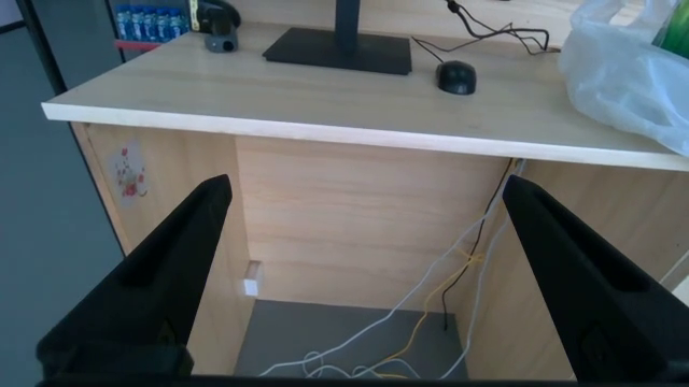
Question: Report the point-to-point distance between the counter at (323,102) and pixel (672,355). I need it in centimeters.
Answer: Close to 38.8 cm.

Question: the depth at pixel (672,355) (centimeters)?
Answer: Maybe 6.5 cm.

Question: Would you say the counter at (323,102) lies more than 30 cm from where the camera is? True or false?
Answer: True.

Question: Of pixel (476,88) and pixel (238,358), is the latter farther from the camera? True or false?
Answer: True.

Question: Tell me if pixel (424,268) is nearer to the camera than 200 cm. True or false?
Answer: True.

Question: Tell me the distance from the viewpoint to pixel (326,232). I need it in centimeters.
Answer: Estimated at 104.5 cm.

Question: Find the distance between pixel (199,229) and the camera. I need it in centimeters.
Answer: Its depth is about 10.3 cm.

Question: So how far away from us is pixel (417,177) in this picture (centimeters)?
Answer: I'd say 91.2 cm.

